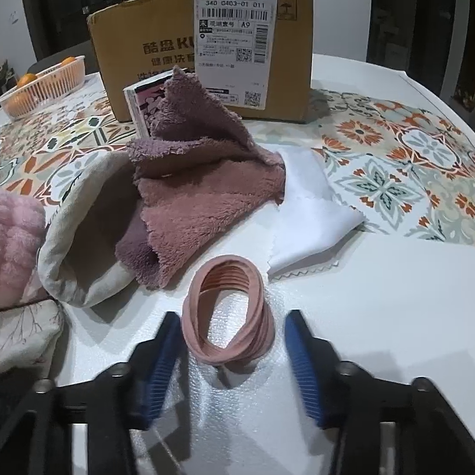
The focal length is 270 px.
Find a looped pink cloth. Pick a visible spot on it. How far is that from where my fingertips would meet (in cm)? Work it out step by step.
Where the fingertips would meet: at (233, 321), depth ~ 12.9 cm
Looped pink cloth: at (226, 271), depth ~ 13.0 cm
Ahead = object depth - fingertip depth = 13.0 - 12.9 = 0.1 cm
Right of the fingertips ~ -0.3 cm
Down from the fingertips ~ -2.4 cm
Total distance = sqrt(ahead**2 + right**2 + down**2) = sqrt(0.1**2 + (-0.3)**2 + (-2.4)**2) = 2.4 cm
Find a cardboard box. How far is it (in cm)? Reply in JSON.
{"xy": [141, 37], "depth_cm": 20.0}
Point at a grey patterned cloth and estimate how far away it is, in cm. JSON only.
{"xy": [19, 337], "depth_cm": 10.7}
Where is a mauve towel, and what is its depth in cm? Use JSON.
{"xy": [202, 172], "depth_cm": 16.5}
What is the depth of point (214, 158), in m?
0.164
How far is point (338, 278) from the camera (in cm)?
14.0
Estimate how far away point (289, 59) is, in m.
0.201
